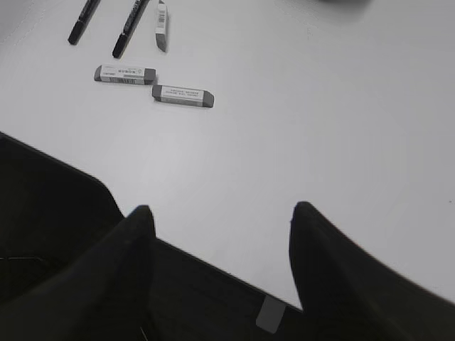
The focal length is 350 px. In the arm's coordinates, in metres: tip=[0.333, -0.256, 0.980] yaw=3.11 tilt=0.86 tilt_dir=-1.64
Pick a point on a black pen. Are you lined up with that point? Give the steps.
Black pen: pixel (82, 21)
Going straight down, the gripper lands at: (203, 306)
Error right in the image ≈ -0.147 m
Error up in the image ≈ 0.278 m
Image right, in the arm's axes = (cos(yaw), sin(yaw)) = (cos(3.11), sin(3.11)) = (-1.000, 0.032)
Image up, in the arm's axes = (-sin(yaw), cos(yaw)) = (-0.032, -1.000)
Move = error right × image right + error up × image up = -0.147 × (-1.000, 0.032) + 0.278 × (-0.032, -1.000) = (0.138, -0.283) m
Target = tip + move = (0.333, -0.256) + (0.138, -0.283) = (0.471, -0.539) m
Length of the move = √(0.138² + (-0.283)²) = 0.315 m
Lined up (within 0.02 m)? 0.315 ≥ 0.02, so no
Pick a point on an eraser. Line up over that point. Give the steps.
Eraser: pixel (165, 94)
Going straight down, the gripper lands at: (203, 306)
Error right in the image ≈ -0.049 m
Error up in the image ≈ 0.184 m
Image right, in the arm's axes = (cos(yaw), sin(yaw)) = (cos(3.11), sin(3.11)) = (-1.000, 0.032)
Image up, in the arm's axes = (-sin(yaw), cos(yaw)) = (-0.032, -1.000)
Move = error right × image right + error up × image up = -0.049 × (-1.000, 0.032) + 0.184 × (-0.032, -1.000) = (0.043, -0.186) m
Target = tip + move = (0.333, -0.256) + (0.043, -0.186) = (0.376, -0.442) m
Length of the move = √(0.043² + (-0.186)²) = 0.191 m
Lined up to begin with (within 0.02 m)? 0.191 ≥ 0.02, so no
